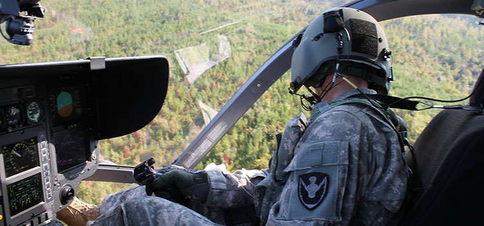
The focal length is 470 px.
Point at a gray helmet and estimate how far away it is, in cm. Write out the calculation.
Pixel: (342, 50)
Edge pixels: (294, 51), (388, 49)
Apparent size = √((388 - 294)² + (51 - 49)²) = 94 px
Real size ≈ 24.5 cm
Distance = focal length × real size / apparent size = 470 × 24.5 / 94 = 122.5 cm
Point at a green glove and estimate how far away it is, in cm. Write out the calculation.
Pixel: (180, 186)
Edge pixels: (146, 186), (209, 185)
Apparent size = √((209 - 146)² + (186 - 185)²) = 63 px
Real size ≈ 19.6 cm
Distance = focal length × real size / apparent size = 470 × 19.6 / 63 = 146.2 cm
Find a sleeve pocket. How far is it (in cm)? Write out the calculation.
Pixel: (315, 183)
Edge pixels: (297, 219), (337, 141)
Apparent size = √((337 - 297)² + (219 - 141)²) = 88 px
Real size ≈ 19.5 cm
Distance = focal length × real size / apparent size = 470 × 19.5 / 88 = 104.1 cm
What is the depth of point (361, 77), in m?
1.207
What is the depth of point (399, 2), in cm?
174.3
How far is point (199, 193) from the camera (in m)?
1.465
